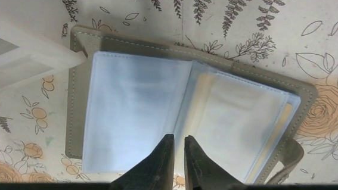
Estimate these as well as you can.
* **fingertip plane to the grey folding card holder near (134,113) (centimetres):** 2.7
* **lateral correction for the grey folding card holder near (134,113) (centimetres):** 3.0 left
